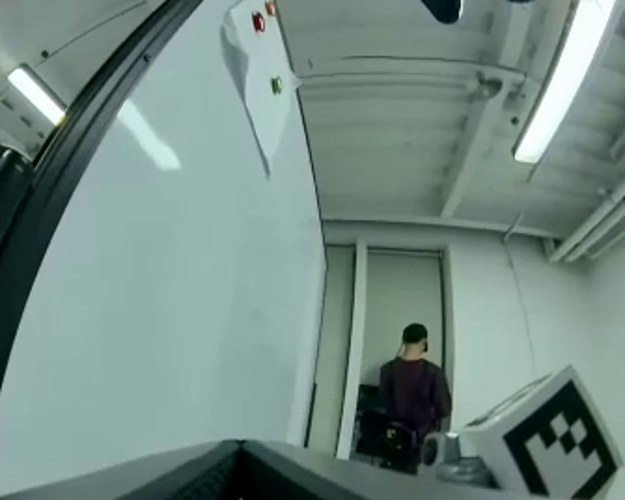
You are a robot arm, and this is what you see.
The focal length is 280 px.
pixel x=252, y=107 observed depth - 325 mm
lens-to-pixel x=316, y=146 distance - 2137 mm
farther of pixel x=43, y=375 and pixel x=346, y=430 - Pixel x=346, y=430
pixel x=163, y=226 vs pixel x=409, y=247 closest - Pixel x=163, y=226
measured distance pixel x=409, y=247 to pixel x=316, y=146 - 1227 mm
